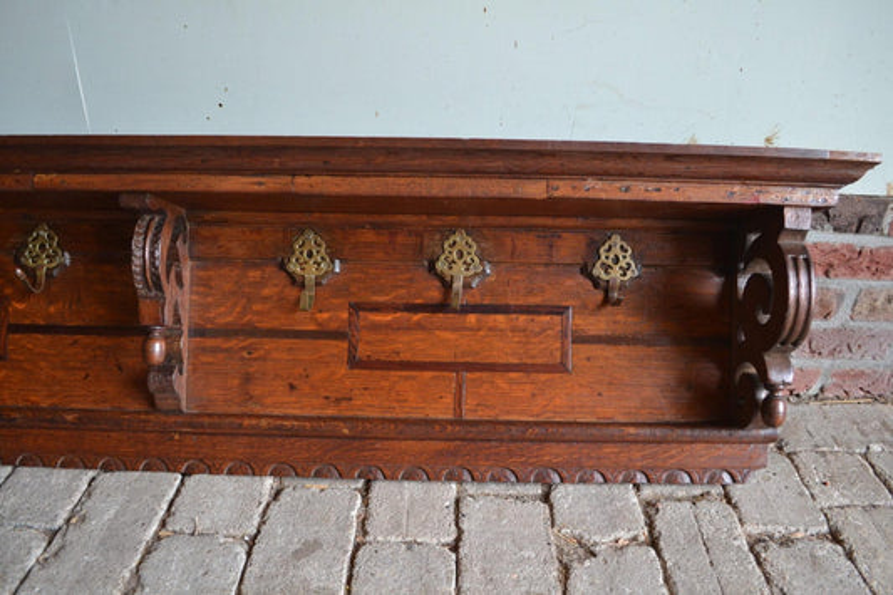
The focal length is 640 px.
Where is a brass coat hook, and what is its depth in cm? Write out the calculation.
Pixel: (310, 265)
Edges: (310, 230), (310, 309)
Size in pixels = 309 − 230 = 79 px
True size ≈ 10.3 cm
Depth = focal length × true size ÷ size in pixels = 640 × 10.3 ÷ 79 = 83.4 cm
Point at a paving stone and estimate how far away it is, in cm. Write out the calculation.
Pixel: (220, 505)
Edges: (168, 518), (268, 496)
Size in pixels = √((268 − 168)² + (518 − 496)²) = 102 px
True size ≈ 12.5 cm
Depth = focal length × true size ÷ size in pixels = 640 × 12.5 ÷ 102 = 78.4 cm
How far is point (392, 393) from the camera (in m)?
0.848
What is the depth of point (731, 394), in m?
0.839
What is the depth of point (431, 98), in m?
0.935
